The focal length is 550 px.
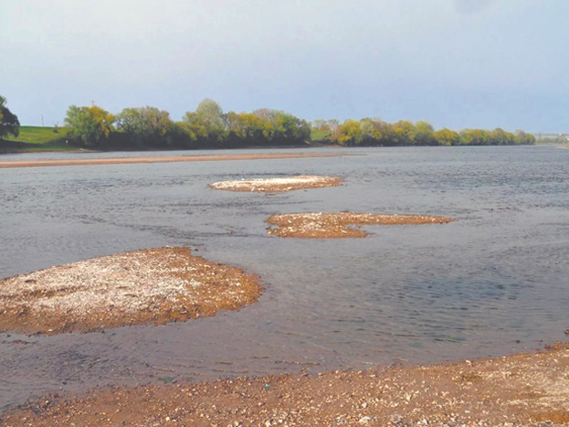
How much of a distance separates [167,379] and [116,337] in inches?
99.7

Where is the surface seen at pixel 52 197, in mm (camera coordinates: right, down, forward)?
(-17259, -1221, 41274)

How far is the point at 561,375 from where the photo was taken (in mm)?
8893

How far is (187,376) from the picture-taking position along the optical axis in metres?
9.62

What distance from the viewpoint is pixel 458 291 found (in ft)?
47.8

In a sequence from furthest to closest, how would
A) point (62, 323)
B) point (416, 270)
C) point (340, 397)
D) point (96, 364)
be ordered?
point (416, 270)
point (62, 323)
point (96, 364)
point (340, 397)

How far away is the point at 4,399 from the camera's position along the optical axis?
29.3ft

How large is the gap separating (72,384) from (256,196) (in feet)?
101

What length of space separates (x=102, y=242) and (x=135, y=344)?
40.9 ft

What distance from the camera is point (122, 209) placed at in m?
33.8

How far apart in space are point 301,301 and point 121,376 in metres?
5.42

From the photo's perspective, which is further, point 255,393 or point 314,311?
point 314,311

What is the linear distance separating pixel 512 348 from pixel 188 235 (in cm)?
1624

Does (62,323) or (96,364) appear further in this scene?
(62,323)

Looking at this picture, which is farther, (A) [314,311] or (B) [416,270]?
(B) [416,270]

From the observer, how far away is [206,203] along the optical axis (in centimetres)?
3627

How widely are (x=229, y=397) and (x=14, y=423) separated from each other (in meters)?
3.12

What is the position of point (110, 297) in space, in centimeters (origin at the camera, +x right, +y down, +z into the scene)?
(-429, 208, 1369)

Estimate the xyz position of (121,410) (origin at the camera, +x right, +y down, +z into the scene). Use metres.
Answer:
(-2.47, 2.97, 8.36)

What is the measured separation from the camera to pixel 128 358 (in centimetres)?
1047

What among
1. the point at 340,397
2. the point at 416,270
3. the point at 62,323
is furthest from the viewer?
the point at 416,270

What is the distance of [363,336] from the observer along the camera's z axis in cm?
1135

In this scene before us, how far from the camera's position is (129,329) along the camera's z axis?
1198 centimetres
